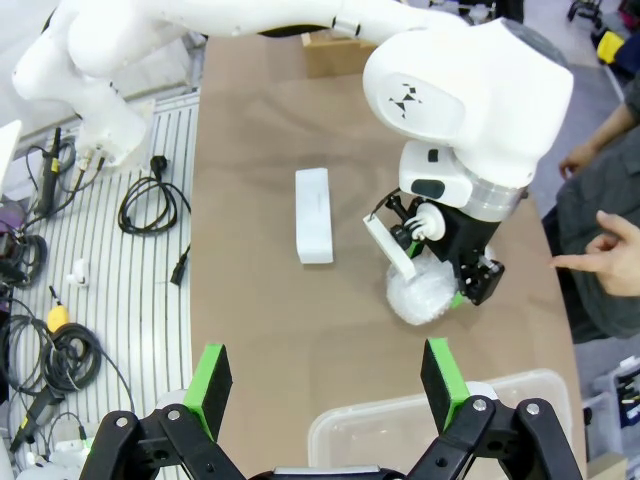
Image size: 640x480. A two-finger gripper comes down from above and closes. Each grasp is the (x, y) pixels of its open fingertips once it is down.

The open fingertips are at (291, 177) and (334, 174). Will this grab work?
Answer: No

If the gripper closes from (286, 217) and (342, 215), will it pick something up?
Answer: Yes

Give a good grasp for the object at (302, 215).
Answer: [[292, 218], [337, 215]]

